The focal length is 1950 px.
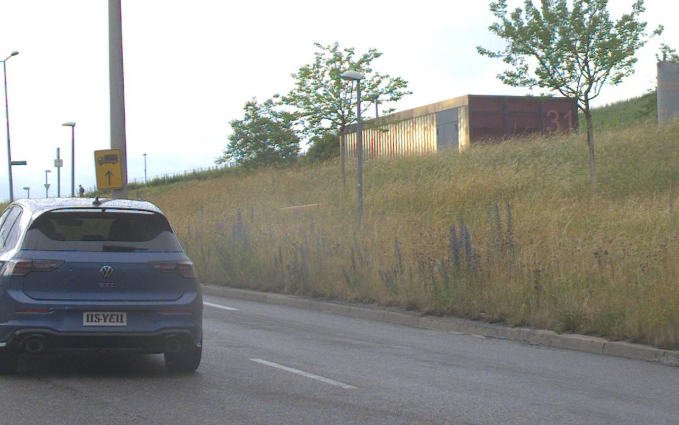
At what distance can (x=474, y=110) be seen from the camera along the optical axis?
235 ft

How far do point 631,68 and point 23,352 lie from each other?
2980 centimetres

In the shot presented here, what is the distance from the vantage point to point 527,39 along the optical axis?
43.1 meters

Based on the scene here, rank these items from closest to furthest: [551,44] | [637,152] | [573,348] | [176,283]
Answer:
[176,283]
[573,348]
[551,44]
[637,152]

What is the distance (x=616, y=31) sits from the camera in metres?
42.1

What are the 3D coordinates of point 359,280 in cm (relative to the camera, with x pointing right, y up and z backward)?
(28, -94, -2751)

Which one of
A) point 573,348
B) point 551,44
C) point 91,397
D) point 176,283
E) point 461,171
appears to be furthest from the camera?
point 461,171

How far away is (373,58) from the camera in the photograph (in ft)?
184

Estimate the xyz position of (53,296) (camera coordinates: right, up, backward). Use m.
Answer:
(-2.17, -0.63, -14.88)

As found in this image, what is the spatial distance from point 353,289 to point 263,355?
9128mm

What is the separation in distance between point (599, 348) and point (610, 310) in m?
1.10

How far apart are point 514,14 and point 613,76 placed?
8.49ft

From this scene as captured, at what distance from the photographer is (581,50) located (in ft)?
146

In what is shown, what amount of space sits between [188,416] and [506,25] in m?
31.3

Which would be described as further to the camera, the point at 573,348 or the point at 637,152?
the point at 637,152

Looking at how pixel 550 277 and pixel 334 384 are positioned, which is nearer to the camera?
pixel 334 384

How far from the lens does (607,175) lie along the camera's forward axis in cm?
4596

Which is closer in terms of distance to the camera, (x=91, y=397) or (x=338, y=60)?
(x=91, y=397)

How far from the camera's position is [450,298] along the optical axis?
24.2 metres

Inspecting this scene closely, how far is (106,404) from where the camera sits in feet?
44.6

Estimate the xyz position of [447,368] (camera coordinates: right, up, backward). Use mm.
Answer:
(947, -1360, -17175)

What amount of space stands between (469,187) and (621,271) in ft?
89.9

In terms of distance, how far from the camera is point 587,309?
2087 centimetres
